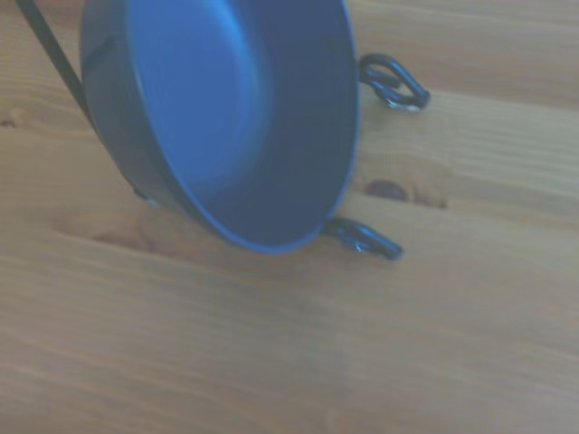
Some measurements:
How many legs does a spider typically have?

Eight legs

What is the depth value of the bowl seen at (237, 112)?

247 mm

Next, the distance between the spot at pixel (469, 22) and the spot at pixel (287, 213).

138 mm

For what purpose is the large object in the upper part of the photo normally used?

It is normally used for holding or cooking food or liquids.

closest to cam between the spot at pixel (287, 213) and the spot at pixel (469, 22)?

the spot at pixel (287, 213)

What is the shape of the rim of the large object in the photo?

Round, appearing oval when tilted

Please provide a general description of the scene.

A dark, pot-like vessel with a bluish interior is tilted toward the camera over a wooden surface. A thin, straight dark bar extends from its left side, and two looped pieces project from its right side. The wood beneath it is light brown with visible grain and knots, and the image is somewhat blurry.

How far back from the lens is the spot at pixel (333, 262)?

249 mm

